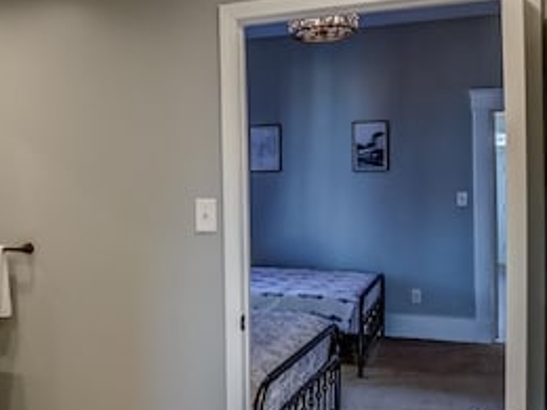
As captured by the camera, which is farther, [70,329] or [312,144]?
[312,144]

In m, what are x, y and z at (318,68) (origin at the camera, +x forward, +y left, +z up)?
(6.32, -0.37, 1.21)

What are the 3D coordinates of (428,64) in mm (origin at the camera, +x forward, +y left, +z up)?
(6043, -1228, 1162)

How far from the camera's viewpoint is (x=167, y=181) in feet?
8.44

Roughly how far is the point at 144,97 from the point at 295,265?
3.99 metres

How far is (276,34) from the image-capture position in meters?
6.28

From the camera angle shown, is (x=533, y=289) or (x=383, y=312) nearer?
(x=533, y=289)

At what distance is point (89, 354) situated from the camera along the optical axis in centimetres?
270

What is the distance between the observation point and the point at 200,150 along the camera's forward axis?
8.27 feet

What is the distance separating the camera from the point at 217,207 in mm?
2500

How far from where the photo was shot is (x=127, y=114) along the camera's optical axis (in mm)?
2618

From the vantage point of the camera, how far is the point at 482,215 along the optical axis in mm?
5947

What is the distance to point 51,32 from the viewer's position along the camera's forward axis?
2712 millimetres

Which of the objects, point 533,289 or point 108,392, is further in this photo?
point 108,392

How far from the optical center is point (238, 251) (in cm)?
249

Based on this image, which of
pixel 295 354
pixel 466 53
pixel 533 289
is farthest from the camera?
pixel 466 53

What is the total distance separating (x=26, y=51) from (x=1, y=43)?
0.14m

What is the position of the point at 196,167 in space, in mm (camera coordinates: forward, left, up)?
(2530, 286, 138)

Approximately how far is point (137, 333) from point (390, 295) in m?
3.87

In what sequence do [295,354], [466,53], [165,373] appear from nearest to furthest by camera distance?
[165,373]
[295,354]
[466,53]

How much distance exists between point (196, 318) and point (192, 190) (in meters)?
0.47

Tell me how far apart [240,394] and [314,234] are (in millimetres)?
3956

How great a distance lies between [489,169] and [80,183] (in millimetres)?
4055
